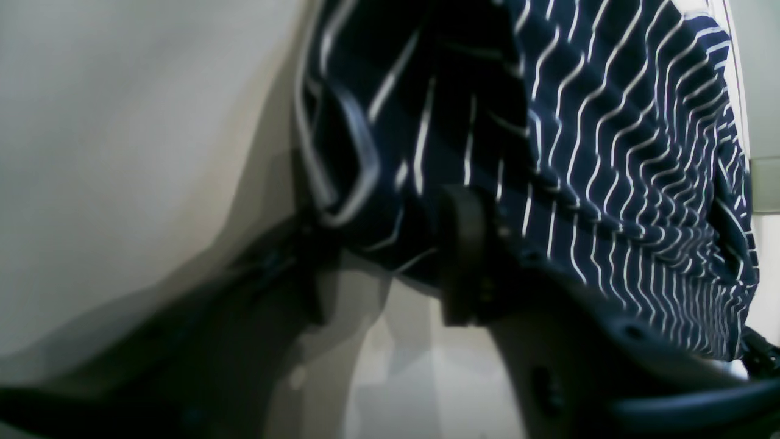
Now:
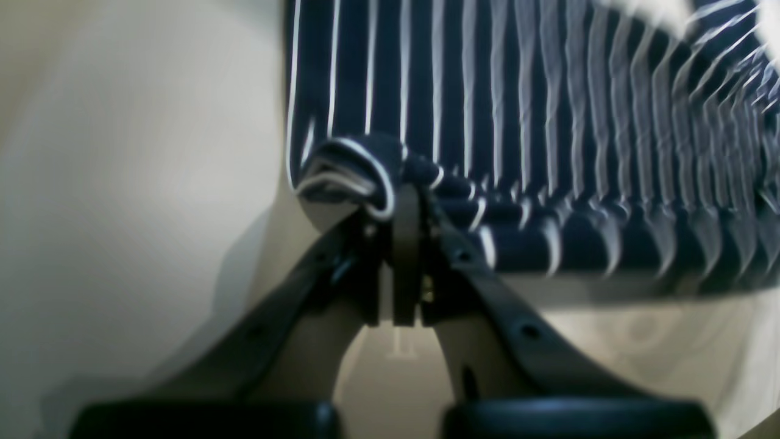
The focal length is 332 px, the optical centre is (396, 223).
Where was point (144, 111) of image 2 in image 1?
out of view
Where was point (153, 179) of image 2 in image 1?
out of view
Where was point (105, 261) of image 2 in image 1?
out of view
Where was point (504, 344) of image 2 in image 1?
on the gripper
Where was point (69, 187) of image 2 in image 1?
out of view
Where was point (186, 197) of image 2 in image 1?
out of view
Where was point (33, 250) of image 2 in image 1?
out of view
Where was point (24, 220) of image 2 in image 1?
out of view
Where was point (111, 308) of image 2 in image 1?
out of view
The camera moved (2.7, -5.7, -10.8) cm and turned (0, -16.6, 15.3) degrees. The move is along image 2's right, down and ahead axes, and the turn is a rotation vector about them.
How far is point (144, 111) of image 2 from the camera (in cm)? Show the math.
In image 1: out of view, so can't triangulate
Estimated depth ≈ 18.1 cm
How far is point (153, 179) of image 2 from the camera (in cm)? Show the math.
In image 1: out of view, so can't triangulate
Estimated depth ≈ 18.2 cm
